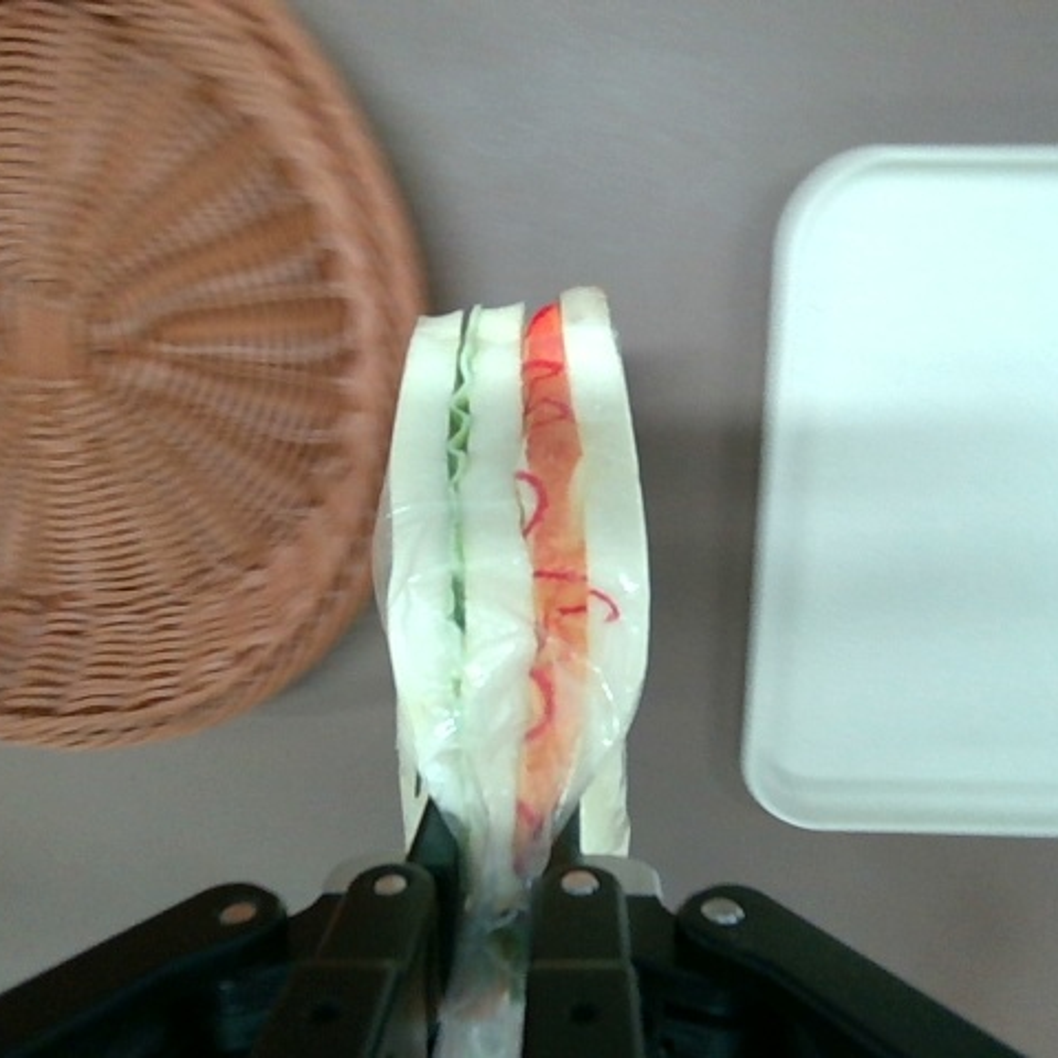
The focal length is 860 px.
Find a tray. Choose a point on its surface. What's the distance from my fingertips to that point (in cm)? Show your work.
Where the fingertips would meet: pixel (511, 814), depth ~ 16.3 cm
Tray: pixel (1032, 488), depth ~ 32.5 cm
Ahead = object depth - fingertip depth = 32.5 - 16.3 = 16.2 cm
Right of the fingertips ~ 18.7 cm
Down from the fingertips ~ -7.2 cm
Straight-line distance = sqrt(ahead**2 + right**2 + down**2) = sqrt(16.2**2 + 18.7**2 + (-7.2)**2) = 25.8 cm
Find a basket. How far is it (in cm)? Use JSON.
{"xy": [82, 351], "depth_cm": 31.2}
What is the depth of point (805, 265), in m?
0.304
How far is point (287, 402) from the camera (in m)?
0.314
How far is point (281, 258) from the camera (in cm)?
29.9
